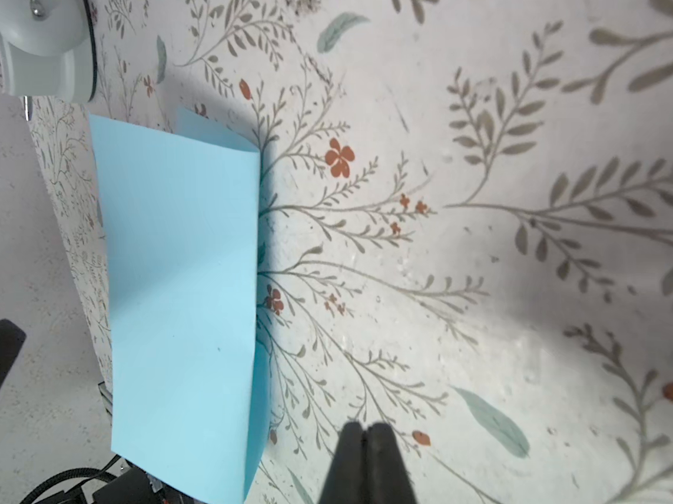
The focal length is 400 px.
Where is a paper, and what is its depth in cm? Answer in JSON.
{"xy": [178, 184], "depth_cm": 18.3}
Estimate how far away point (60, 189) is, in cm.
52.4
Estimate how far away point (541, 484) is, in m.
0.114
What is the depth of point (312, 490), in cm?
21.7
